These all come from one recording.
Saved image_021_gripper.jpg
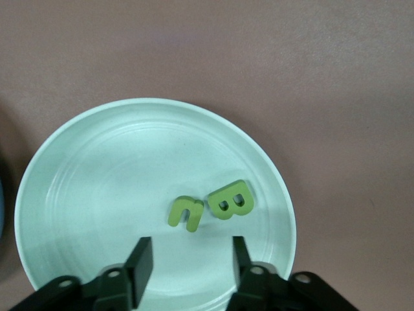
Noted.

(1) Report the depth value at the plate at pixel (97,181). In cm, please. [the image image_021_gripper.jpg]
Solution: Roughly 19.1 cm.
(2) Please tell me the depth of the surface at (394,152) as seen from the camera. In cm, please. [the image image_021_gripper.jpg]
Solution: It's 18.5 cm away.
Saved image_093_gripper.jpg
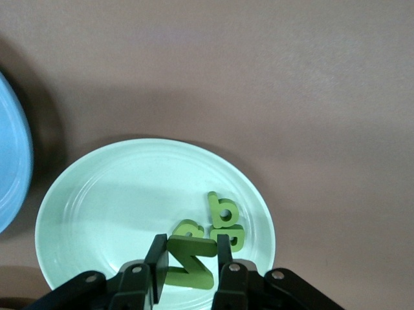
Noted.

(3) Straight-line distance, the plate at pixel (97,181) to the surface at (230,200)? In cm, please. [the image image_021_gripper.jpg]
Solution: Close to 10.2 cm.
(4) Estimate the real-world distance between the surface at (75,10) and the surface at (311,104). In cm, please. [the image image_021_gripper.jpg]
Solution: Just about 18.0 cm.
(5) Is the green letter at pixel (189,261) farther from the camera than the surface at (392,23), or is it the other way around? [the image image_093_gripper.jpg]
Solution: The farther one is the surface at (392,23).
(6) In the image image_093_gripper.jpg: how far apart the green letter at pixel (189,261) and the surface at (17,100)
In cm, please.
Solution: Looks like 16.7 cm.
